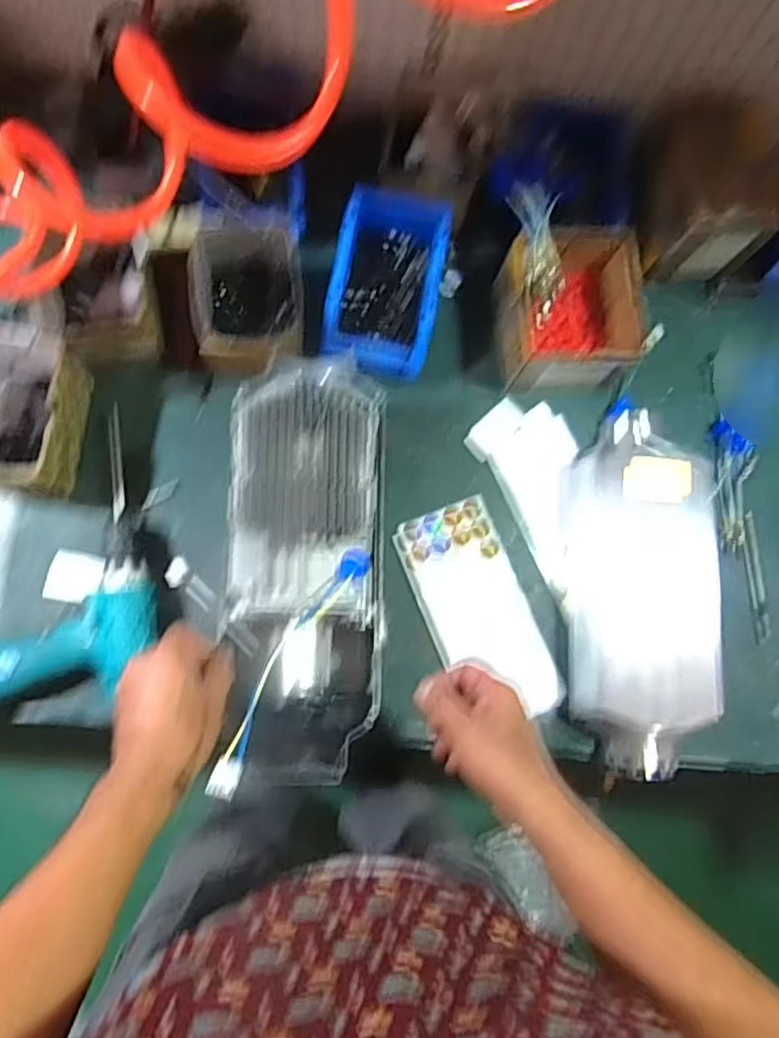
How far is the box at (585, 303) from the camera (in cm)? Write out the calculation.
Edges: (569, 229), (569, 386)
True size ≈ 18.0 cm
Apparent size = 386 - 229 = 157 px
Focal length ≈ 650 px
Depth = focal length × true size / apparent size = 650 × 18.0 / 157 = 74.5 cm
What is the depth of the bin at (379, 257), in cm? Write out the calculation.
Edges: (406, 194), (368, 372)
True size ≈ 20.7 cm
Apparent size = √((406 - 368)² + (372 - 194)²) = 182 px
Depth = focal length × true size / apparent size = 650 × 20.7 / 182 = 73.9 cm
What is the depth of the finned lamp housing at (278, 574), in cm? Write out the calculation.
Edges: (306, 360), (306, 782)
True size ≈ 37.3 cm
Apparent size = 782 - 360 = 422 px
Depth = focal length × true size / apparent size = 650 × 37.3 / 422 = 57.5 cm
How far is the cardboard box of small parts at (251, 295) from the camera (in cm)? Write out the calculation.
Edges: (245, 216), (245, 377)
True size ≈ 17.6 cm
Apparent size = 377 - 216 = 161 px
Depth = focal length × true size / apparent size = 650 × 17.6 / 161 = 71.1 cm
